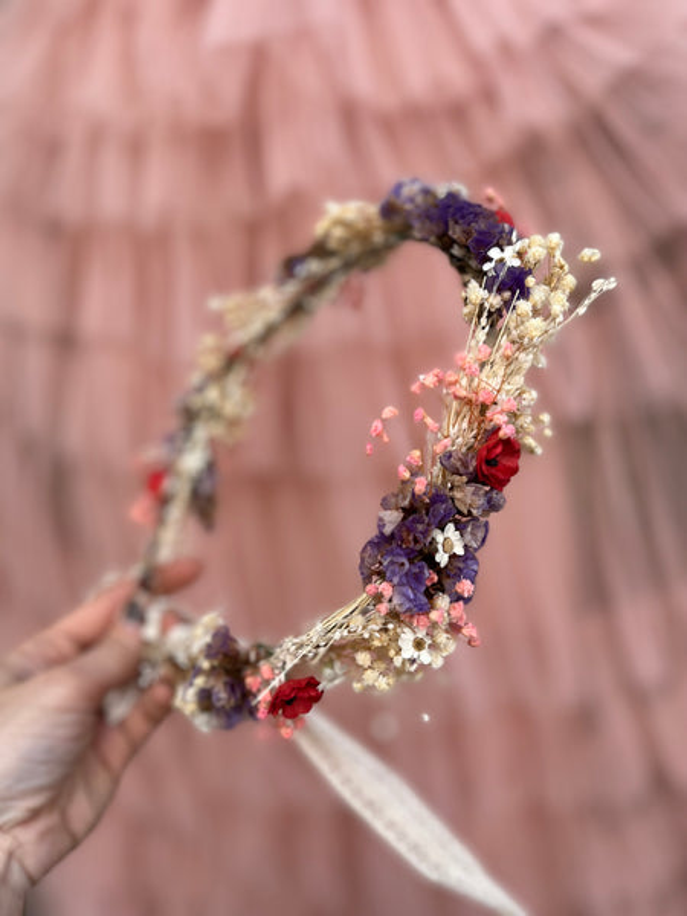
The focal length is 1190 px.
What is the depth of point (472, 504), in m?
0.377
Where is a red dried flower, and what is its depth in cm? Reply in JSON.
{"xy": [498, 461], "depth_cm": 37.3}
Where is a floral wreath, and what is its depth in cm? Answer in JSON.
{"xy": [409, 515], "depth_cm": 38.4}
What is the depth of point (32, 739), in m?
0.459
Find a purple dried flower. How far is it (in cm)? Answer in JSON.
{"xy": [412, 590], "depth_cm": 37.5}
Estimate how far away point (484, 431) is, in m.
0.383
